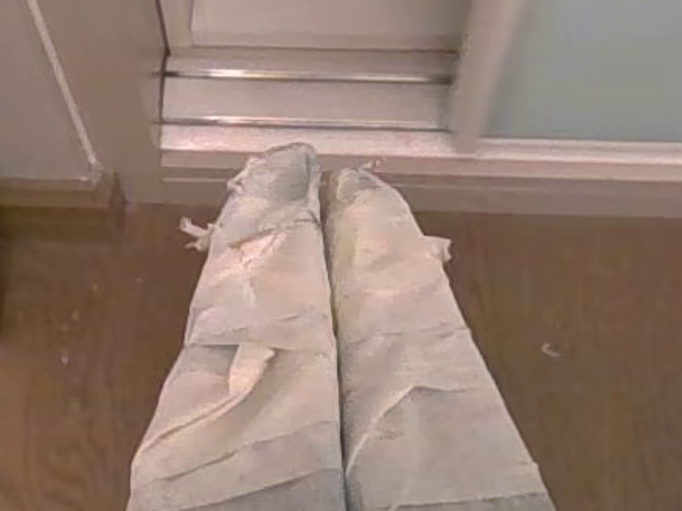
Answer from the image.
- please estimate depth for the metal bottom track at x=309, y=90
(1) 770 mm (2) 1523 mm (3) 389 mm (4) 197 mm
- 1
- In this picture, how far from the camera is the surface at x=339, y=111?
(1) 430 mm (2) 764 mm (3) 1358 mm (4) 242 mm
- 2
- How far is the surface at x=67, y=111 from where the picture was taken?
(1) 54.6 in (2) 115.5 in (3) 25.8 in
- 3
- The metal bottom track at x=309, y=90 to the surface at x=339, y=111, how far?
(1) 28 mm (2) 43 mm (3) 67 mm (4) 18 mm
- 1
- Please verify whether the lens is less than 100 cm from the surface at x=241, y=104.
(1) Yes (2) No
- 1
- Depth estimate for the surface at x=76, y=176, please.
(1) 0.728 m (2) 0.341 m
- 1
